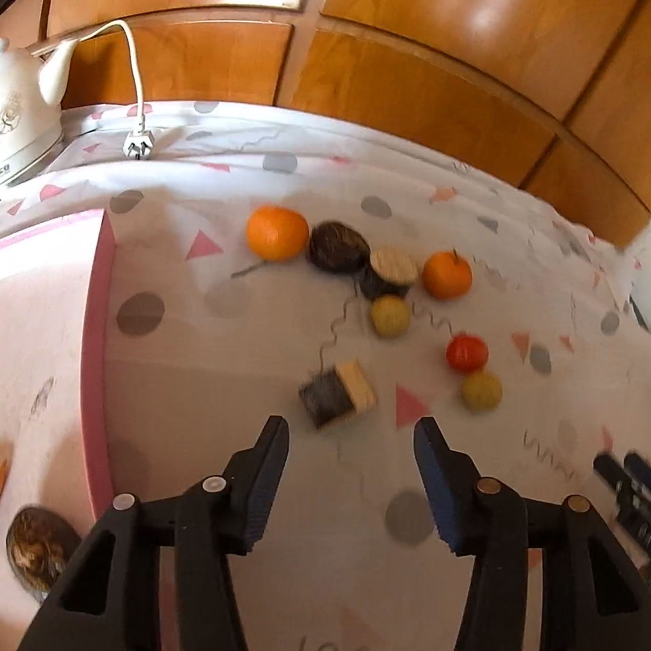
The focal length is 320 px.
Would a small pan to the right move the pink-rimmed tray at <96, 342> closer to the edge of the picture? yes
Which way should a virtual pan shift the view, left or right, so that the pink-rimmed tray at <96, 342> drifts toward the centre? left
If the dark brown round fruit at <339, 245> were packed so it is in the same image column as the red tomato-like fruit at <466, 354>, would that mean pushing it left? no
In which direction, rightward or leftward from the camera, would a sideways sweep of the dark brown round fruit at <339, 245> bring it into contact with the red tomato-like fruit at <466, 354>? rightward
